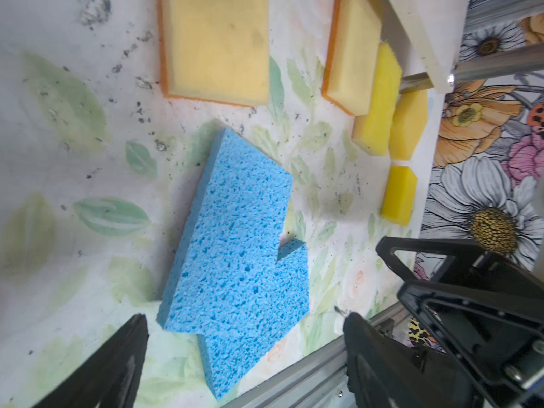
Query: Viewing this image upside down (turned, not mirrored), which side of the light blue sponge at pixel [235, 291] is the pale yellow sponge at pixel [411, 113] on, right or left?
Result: left
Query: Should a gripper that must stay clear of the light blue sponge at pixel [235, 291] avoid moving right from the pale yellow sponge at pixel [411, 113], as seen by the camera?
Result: no
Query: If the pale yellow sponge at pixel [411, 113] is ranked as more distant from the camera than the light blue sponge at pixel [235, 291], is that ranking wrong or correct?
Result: correct
